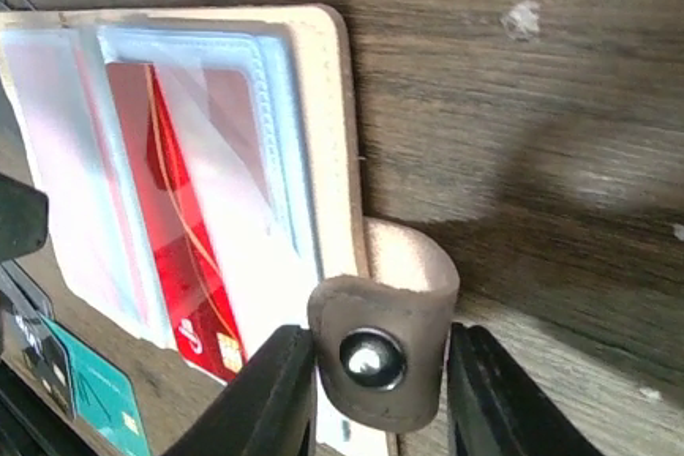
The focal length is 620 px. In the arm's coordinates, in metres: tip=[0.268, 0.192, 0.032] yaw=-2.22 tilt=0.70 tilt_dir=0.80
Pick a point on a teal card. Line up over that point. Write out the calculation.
Teal card: pixel (101, 390)
Spot straight below the gripper: (381, 360)
Error right in the image: about -0.176 m
Error up in the image: about -0.129 m
Image right, in the arm's axes = (cos(yaw), sin(yaw)) = (cos(-2.22), sin(-2.22)) = (-0.605, -0.797)
Image up, in the arm's axes = (-sin(yaw), cos(yaw)) = (0.797, -0.605)
Move = error right * image right + error up * image up = -0.176 * (-0.605, -0.797) + (-0.129) * (0.797, -0.605) = (0.004, 0.218) m
Target = tip + move = (0.268, 0.192) + (0.004, 0.218) = (0.272, 0.410) m
Length of the move = sqrt(0.004^2 + 0.218^2) = 0.218 m
Lined up already (within 0.02 m)? 0.218 >= 0.02, so no
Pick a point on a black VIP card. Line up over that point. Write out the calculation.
Black VIP card: pixel (46, 355)
Spot straight below the gripper: (381, 360)
Error right in the image: about -0.231 m
Error up in the image: about -0.139 m
Image right, in the arm's axes = (cos(yaw), sin(yaw)) = (cos(-2.22), sin(-2.22)) = (-0.605, -0.797)
Image up, in the arm's axes = (-sin(yaw), cos(yaw)) = (0.797, -0.605)
Move = error right * image right + error up * image up = -0.231 * (-0.605, -0.797) + (-0.139) * (0.797, -0.605) = (0.029, 0.268) m
Target = tip + move = (0.268, 0.192) + (0.029, 0.268) = (0.297, 0.460) m
Length of the move = sqrt(0.029^2 + 0.268^2) = 0.270 m
Lined up already (within 0.02 m)? 0.270 >= 0.02, so no
